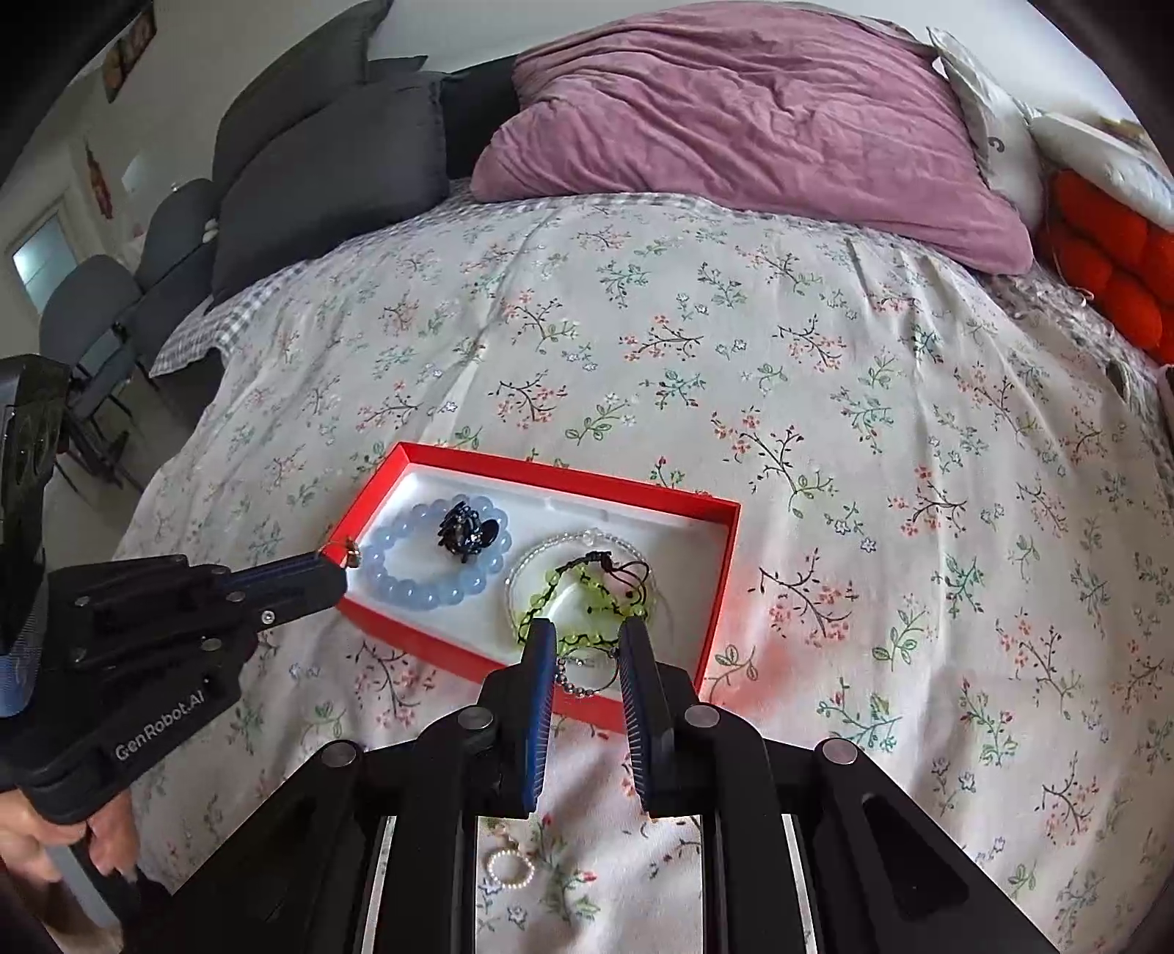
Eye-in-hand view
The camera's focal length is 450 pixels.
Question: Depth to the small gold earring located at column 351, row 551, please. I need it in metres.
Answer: 0.197 metres.

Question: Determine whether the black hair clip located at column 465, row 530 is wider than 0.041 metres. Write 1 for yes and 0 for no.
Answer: 0

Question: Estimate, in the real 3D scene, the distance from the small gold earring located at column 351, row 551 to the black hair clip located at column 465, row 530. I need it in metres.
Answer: 0.062 metres.

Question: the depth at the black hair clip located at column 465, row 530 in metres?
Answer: 0.191 metres.

